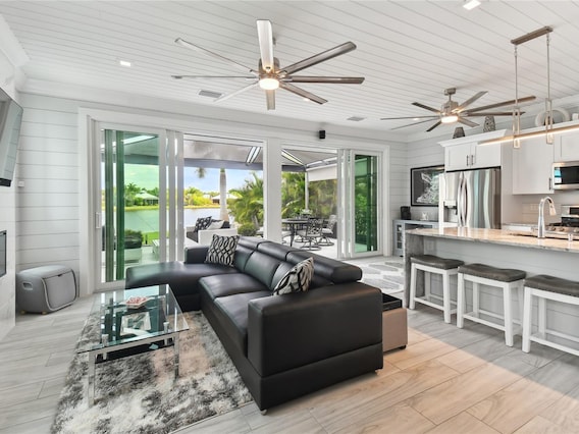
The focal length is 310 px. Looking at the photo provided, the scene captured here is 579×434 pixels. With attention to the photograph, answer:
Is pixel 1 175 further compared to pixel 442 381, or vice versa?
pixel 1 175

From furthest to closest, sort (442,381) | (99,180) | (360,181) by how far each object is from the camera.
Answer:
1. (360,181)
2. (99,180)
3. (442,381)

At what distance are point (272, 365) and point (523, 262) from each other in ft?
8.56

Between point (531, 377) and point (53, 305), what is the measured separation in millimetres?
4793

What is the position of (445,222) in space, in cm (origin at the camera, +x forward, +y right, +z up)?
(600, 304, -11)

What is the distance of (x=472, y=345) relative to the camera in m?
2.79

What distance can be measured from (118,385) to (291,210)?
8830 mm

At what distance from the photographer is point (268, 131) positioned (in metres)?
5.66

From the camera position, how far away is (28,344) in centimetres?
290

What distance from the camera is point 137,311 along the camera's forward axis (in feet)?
8.79

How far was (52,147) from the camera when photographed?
13.6 feet

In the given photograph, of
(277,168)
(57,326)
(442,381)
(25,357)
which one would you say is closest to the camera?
(442,381)

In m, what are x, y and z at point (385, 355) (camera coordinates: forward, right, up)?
(2.65, 0.82, -1.18)

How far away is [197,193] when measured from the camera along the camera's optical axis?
11.4 m

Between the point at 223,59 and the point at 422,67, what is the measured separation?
246 cm

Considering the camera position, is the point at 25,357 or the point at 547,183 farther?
the point at 547,183

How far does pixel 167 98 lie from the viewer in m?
4.75

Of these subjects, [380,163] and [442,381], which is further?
[380,163]

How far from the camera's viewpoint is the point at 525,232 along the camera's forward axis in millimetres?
3402

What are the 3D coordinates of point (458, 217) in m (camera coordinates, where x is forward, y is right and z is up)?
(5.45, 2.98, -0.01)

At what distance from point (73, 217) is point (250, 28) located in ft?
11.2

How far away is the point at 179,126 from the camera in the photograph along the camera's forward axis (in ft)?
16.1

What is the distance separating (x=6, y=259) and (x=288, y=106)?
415 centimetres
